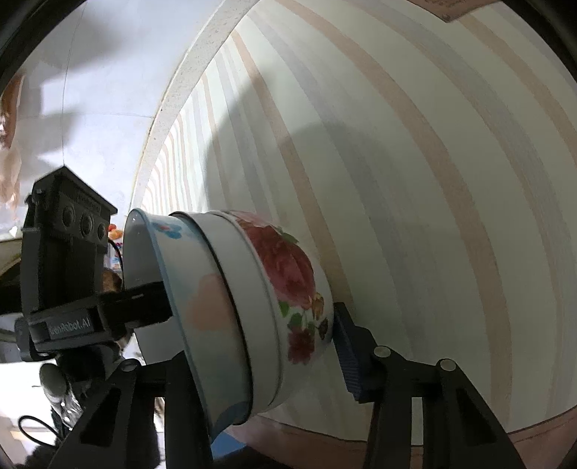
Prompt: Tell me if the outer bowl is beyond 4cm from the camera. Return a boolean. If something is missing from the image, reply null.
Response: true

Prompt: Looking at this photo, what's the depth of point (423, 282)? I need it in cm. Reply in plain English.
Response: 9.4cm, roughly.

Prompt: Tell me the distance between point (161, 136) and point (406, 422). I need it in cm. Reply in plain English.
Response: approx 47.5cm

